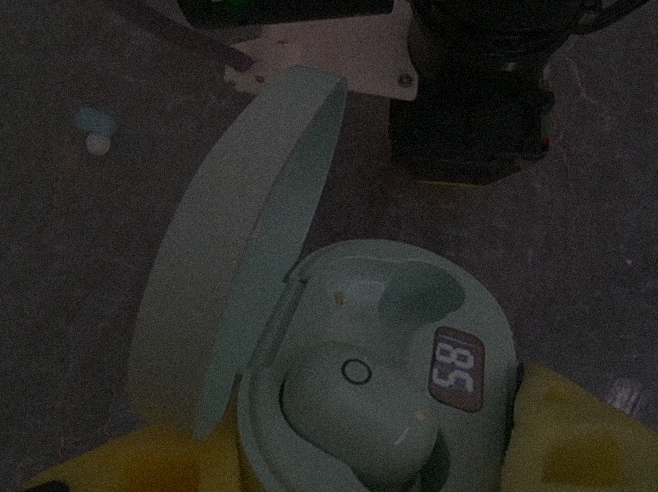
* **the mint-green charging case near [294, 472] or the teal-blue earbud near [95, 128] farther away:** teal-blue earbud
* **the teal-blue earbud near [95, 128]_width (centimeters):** 2
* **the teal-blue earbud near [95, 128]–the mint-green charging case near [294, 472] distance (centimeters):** 28
